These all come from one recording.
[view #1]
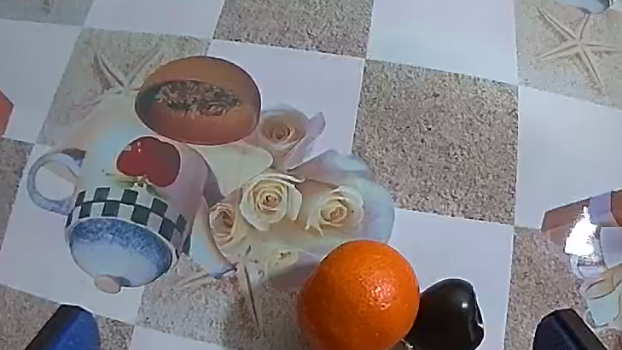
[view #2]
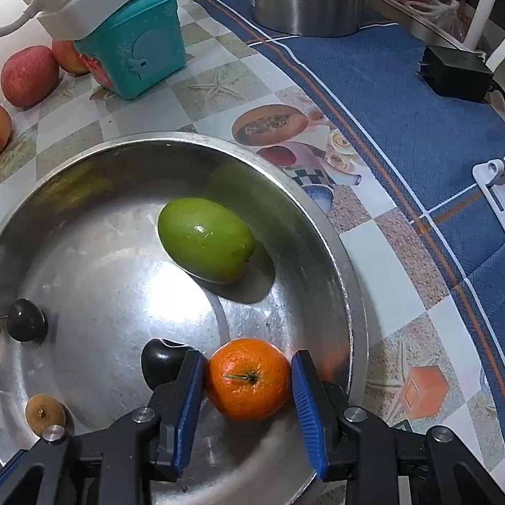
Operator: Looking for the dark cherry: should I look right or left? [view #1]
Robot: right
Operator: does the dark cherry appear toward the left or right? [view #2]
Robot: left
